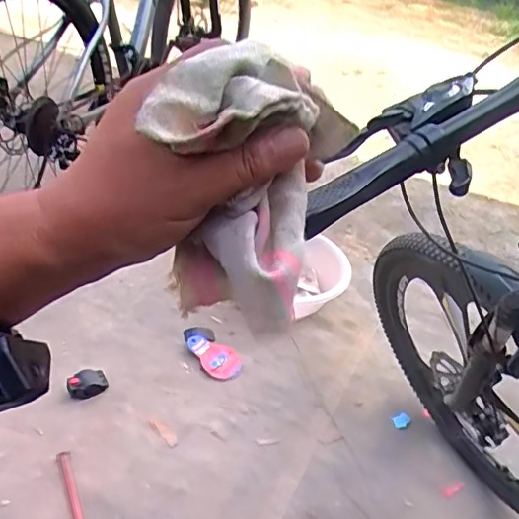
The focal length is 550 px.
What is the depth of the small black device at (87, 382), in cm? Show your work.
Edges: (66, 384), (108, 384)
Actual size ≈ 8.2 cm
Size in the image = 108 − 66 = 42 px
Distance from the camera = focal length × actual size ÷ size in the image = 550 × 8.2 ÷ 42 = 107.4 cm
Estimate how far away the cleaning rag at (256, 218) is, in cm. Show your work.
Edges: (145, 99), (288, 324)
Actual size ≈ 13.1 cm
Size in the image = √((288 − 145)² + (324 − 99)²) = 267 px
Distance from the camera = focal length × actual size ÷ size in the image = 550 × 13.1 ÷ 267 = 27.0 cm
